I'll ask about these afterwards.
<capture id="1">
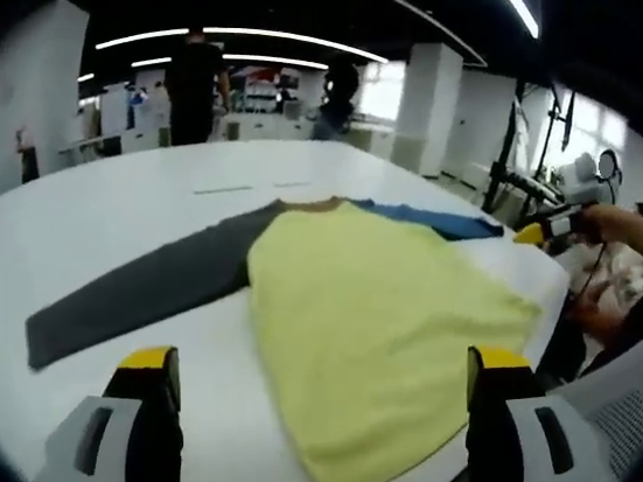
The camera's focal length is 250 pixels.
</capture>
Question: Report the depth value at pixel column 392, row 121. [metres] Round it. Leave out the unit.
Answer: 4.7

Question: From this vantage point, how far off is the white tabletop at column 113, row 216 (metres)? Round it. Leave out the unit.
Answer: 0.3

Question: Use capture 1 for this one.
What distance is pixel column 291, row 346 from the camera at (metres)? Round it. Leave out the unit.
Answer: 0.2

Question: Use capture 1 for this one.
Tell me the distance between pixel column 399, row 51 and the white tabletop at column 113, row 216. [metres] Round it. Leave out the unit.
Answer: 6.1

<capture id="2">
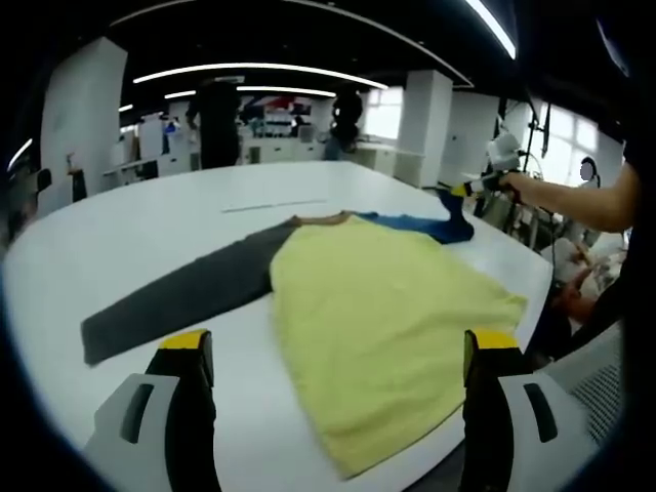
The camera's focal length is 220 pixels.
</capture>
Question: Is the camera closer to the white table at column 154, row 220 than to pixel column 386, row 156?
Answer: yes

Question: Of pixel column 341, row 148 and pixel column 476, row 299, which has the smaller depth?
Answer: pixel column 476, row 299

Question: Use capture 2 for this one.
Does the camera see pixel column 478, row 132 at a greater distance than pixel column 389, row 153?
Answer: yes

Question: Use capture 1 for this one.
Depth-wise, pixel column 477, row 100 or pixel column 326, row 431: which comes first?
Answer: pixel column 326, row 431

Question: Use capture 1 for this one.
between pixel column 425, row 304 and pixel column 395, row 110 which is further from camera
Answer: pixel column 395, row 110

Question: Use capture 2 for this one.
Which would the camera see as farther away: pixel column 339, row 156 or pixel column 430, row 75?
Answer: pixel column 430, row 75

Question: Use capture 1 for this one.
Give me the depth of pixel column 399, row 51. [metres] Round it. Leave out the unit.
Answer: 4.2

